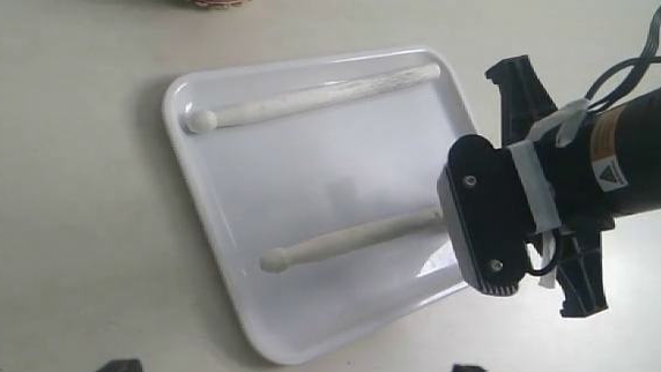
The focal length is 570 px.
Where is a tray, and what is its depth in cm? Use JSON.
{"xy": [290, 179], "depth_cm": 38.7}
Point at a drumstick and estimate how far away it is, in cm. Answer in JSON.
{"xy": [328, 95], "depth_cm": 41.5}
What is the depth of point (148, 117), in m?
0.35
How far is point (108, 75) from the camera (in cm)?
34.7
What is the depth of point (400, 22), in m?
0.48
